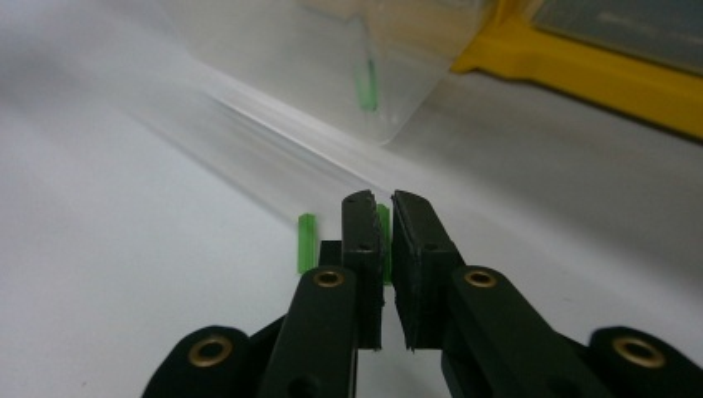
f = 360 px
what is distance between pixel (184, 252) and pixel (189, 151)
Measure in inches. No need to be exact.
2

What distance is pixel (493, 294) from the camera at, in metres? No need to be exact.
0.07

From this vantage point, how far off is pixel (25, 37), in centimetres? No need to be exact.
25

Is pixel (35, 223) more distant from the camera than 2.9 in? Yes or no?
Yes

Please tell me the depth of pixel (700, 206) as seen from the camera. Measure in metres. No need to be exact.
0.13

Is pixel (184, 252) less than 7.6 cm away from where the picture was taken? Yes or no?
No

